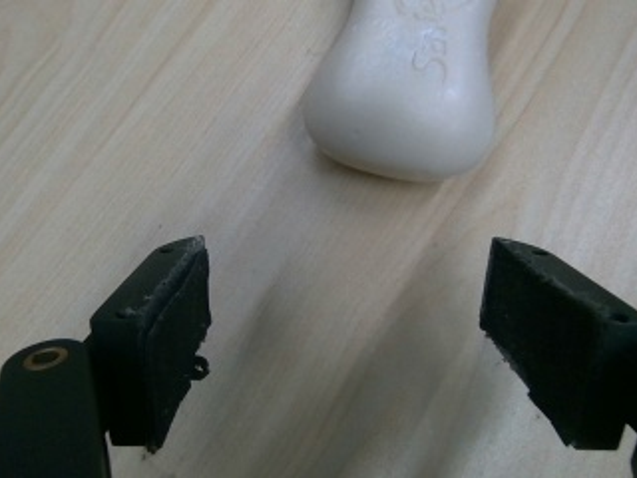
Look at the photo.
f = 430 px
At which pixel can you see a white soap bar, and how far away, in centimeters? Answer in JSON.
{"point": [405, 84], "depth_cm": 10.7}
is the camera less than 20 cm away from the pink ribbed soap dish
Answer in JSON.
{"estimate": null}
